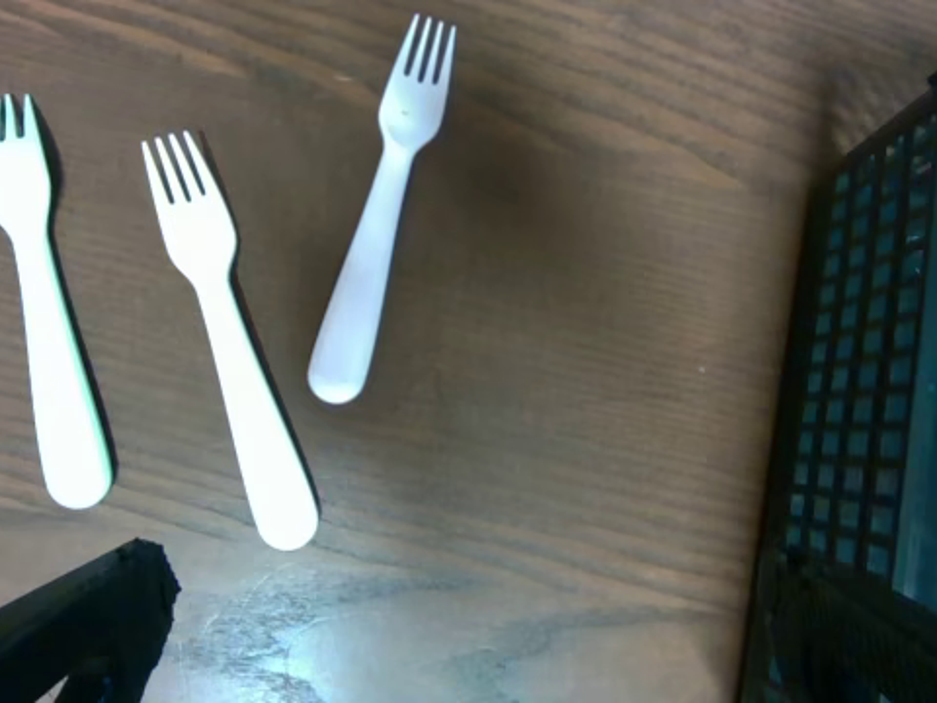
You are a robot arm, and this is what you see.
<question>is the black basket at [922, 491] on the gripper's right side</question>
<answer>Yes</answer>
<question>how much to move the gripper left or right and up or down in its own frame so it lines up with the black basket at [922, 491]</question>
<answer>Right by 5.4 in, then down by 1.8 in</answer>
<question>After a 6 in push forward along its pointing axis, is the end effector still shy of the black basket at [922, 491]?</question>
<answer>No</answer>
